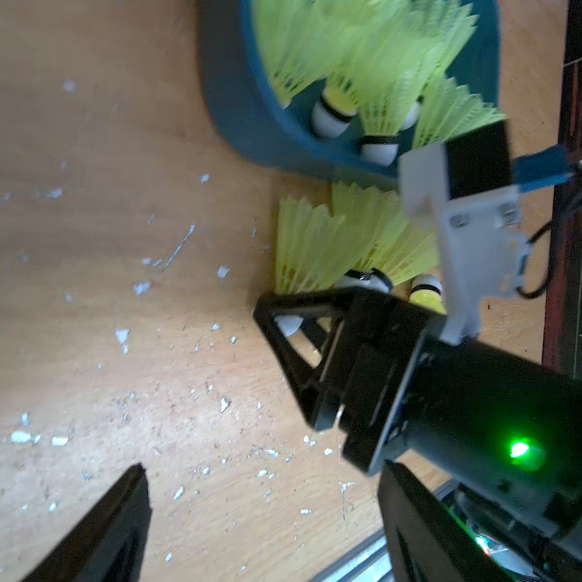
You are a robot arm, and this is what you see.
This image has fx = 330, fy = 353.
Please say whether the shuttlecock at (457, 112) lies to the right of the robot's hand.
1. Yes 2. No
1. Yes
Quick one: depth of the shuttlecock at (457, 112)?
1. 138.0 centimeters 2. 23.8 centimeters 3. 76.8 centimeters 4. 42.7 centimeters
2. 23.8 centimeters
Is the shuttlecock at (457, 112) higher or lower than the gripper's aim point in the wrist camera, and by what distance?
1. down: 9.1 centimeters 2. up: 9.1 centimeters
2. up: 9.1 centimeters
